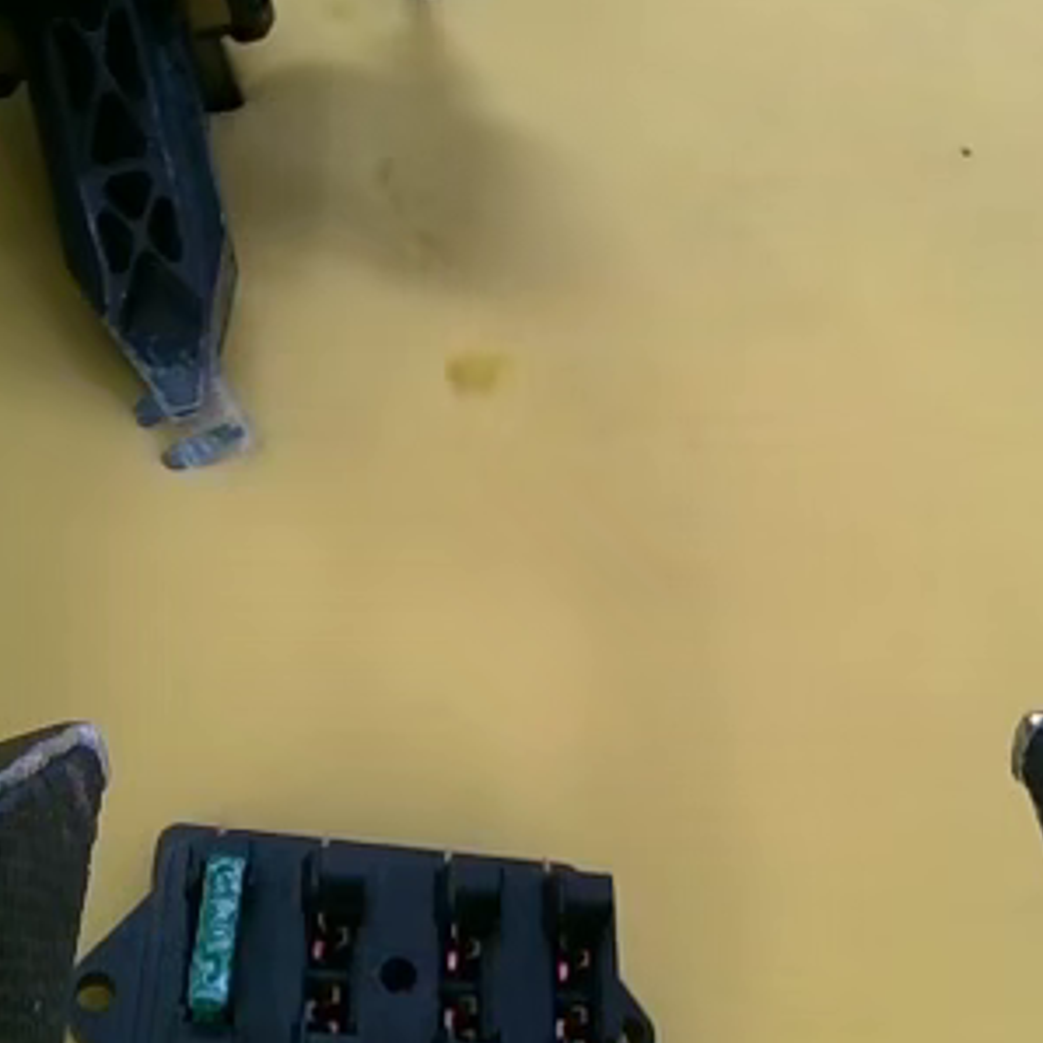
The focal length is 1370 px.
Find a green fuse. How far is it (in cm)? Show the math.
Location: (225, 943)
Edges: (205, 1024), (224, 857)
Span in pixels = √((224 − 205)² + (1024 − 857)²) = 168 px
Actual span ≈ 2.0 cm
Distance = focal length × actual span ÷ span in pixels = 1370 × 2.0 ÷ 168 = 16.3 cm
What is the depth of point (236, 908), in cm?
16.6
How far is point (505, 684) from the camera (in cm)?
22.4
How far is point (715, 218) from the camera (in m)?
0.290
